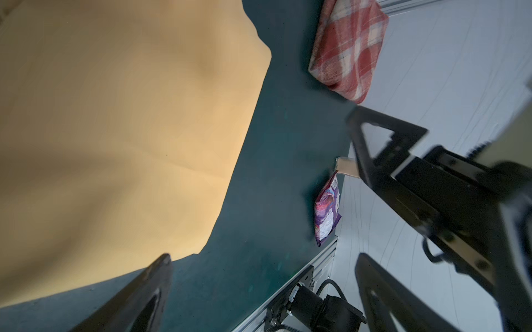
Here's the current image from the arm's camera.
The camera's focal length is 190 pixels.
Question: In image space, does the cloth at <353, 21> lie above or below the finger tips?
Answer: Above

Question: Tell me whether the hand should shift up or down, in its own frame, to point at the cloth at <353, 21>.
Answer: Up

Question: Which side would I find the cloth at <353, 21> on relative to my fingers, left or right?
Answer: right

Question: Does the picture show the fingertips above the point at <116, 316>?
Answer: Yes

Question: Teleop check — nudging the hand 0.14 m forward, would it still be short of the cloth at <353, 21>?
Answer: Yes

